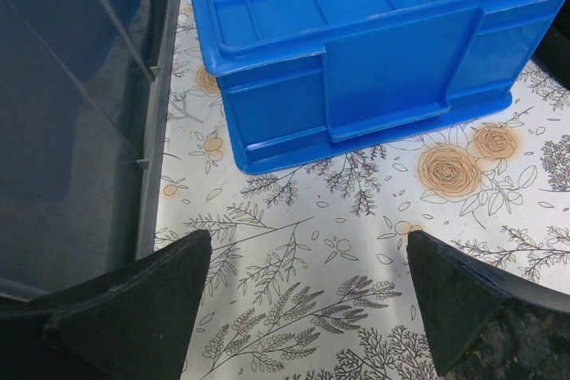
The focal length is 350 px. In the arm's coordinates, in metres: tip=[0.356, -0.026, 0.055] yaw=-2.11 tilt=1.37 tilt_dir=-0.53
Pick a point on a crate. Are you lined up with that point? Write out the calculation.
Crate: at (347, 75)
Going straight down, the gripper lands at: (312, 273)
Error right in the picture ~ 0.021 m
Error up in the picture ~ 0.087 m
Picture right, in the arm's axes = (cos(yaw), sin(yaw)) = (cos(-2.11), sin(-2.11)) = (-0.513, -0.858)
Picture up, in the arm's axes = (-sin(yaw), cos(yaw)) = (0.858, -0.513)
Move = error right * picture right + error up * picture up = 0.021 * (-0.513, -0.858) + 0.087 * (0.858, -0.513) = (0.064, -0.063) m
Target = tip + move = (0.356, -0.026) + (0.064, -0.063) = (0.420, -0.089) m
Distance to move = sqrt(0.064**2 + (-0.063)**2) = 0.090 m
Lined up (within 0.02 m)? 0.090 >= 0.02, so no
